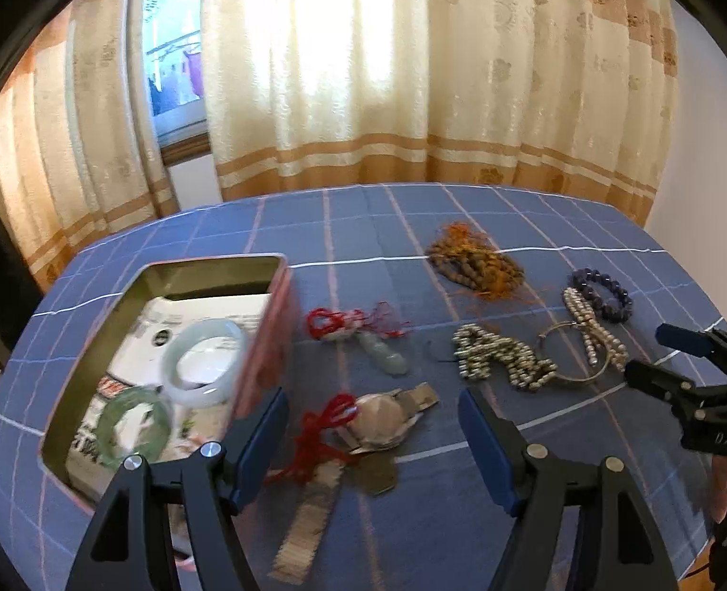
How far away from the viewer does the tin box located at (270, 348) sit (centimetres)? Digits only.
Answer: 16.2
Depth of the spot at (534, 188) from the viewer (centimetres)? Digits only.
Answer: 86.0
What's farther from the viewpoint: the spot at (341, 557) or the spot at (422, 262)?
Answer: spot at (422, 262)
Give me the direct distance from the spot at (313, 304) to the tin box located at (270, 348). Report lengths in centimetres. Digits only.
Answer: 7.6
